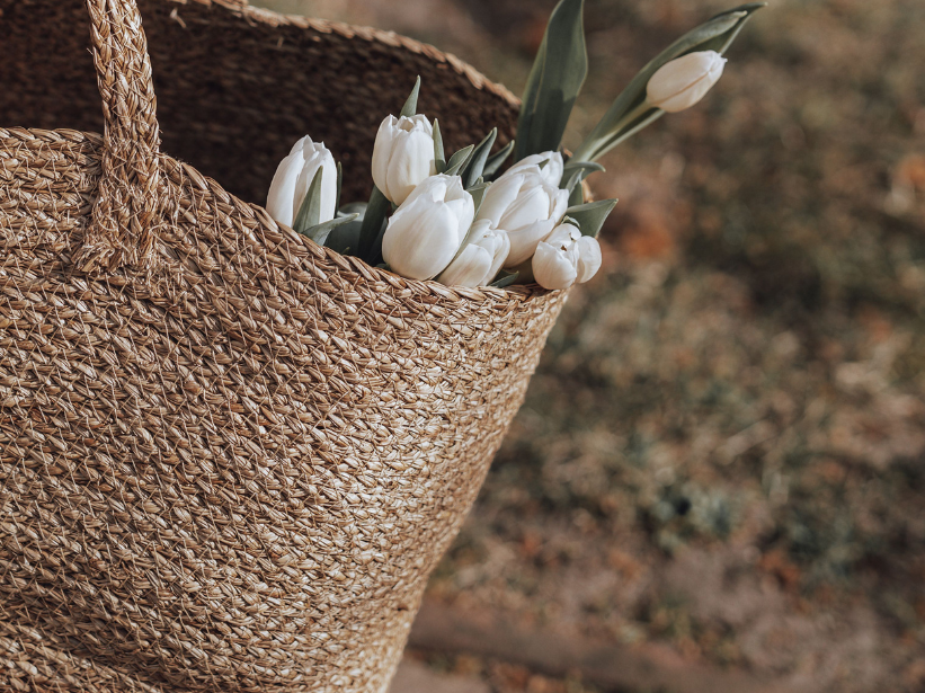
(1) Distance, the green tulip leaf seen at (636, 89) to the bunch of white tulips seen at (497, 187)?
Solution: 11.0 centimeters
(2) What distance separates the basket handle seen at (115, 83) from the camera?
Solution: 66.6 centimeters
(3) Quick one: depth of the green tulip leaf seen at (636, 89)?
Solution: 76.3 centimeters
